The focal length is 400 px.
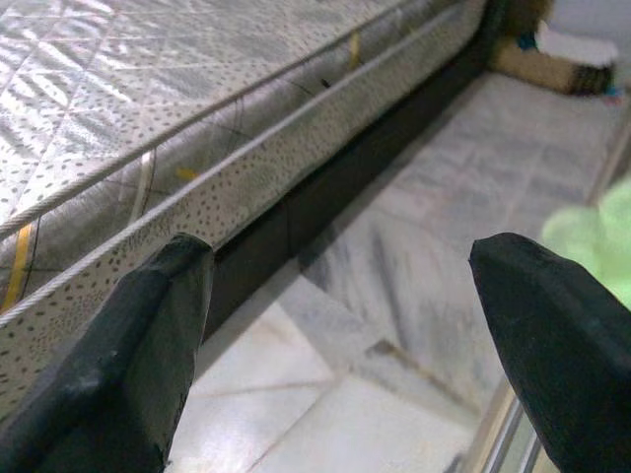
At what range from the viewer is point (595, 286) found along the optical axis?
68 millimetres

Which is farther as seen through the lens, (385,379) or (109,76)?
(385,379)

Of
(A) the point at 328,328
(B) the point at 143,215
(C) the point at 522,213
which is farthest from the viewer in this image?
(C) the point at 522,213

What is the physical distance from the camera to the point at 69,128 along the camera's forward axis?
0.482 m

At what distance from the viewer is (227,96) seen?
538mm

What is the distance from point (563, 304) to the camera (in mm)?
67

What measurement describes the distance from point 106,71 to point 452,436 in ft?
2.472

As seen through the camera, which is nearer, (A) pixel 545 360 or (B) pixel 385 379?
(A) pixel 545 360

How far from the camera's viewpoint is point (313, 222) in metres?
0.843

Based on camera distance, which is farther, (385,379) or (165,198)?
(385,379)

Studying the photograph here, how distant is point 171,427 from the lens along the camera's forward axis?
0.249ft

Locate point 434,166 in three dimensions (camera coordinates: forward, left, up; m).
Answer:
(1.025, -0.303, 0.169)

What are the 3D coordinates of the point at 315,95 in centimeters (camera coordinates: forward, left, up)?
(64.6, 0.0, 22.0)

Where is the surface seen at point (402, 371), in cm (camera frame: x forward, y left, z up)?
(70.7, -15.4, -24.4)

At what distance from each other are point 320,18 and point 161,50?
0.896 ft

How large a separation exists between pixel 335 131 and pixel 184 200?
0.334 metres

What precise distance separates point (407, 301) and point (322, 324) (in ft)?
0.571

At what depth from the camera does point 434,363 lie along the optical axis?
0.715 m

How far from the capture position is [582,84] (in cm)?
122.8

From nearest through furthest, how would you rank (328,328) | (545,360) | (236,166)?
(545,360)
(236,166)
(328,328)

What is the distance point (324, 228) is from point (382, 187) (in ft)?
0.618

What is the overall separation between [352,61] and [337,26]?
6.1 centimetres

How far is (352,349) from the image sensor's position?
73.3cm
